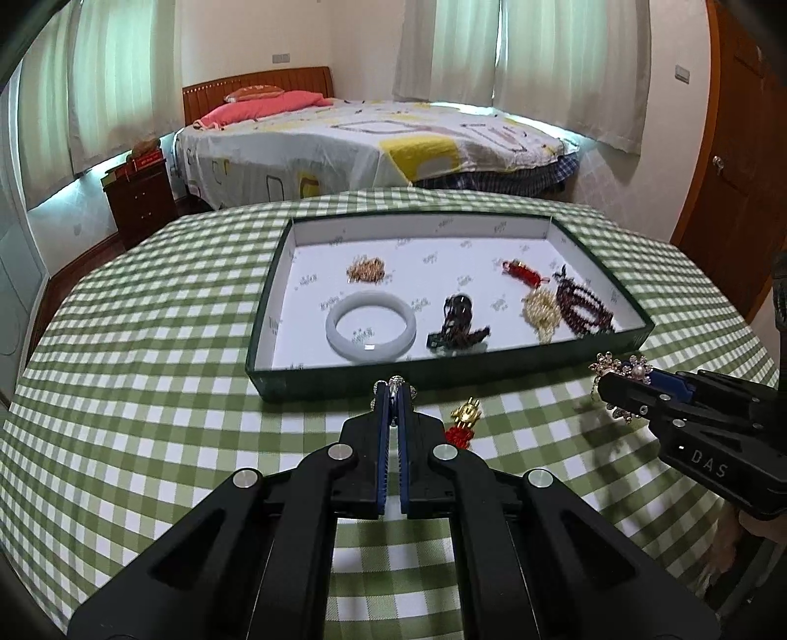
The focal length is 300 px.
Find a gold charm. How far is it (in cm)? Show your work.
Pixel: (364, 270)
Edge pixels: (347, 269), (384, 270)
Apparent size = √((384 - 347)² + (270 - 269)²) = 37 px
True size ≈ 3.5 cm
Distance = focal length × true size / apparent size = 300 × 3.5 / 37 = 28.4 cm
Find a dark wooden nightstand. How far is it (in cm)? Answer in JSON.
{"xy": [146, 196], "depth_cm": 131.2}
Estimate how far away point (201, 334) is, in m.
0.228
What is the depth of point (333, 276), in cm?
28.7
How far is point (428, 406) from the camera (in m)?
0.189
